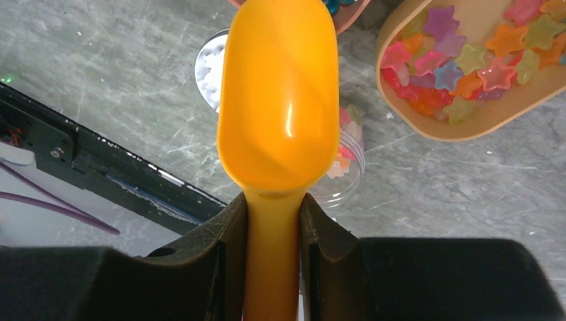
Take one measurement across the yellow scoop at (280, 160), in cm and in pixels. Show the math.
Actual span ≈ 5.1 cm
Edges: (221, 160), (332, 160)
Span in the image = 332 − 221 = 111 px
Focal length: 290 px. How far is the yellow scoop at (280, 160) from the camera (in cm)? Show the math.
Distance = focal length × actual span / span in the image = 290 × 5.1 / 111 = 13.3 cm
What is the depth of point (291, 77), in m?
0.14
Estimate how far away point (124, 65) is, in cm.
27.0
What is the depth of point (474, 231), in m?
0.33
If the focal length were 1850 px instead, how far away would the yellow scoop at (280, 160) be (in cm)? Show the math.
Distance = focal length × actual span / span in the image = 1850 × 5.1 / 111 = 85.0 cm
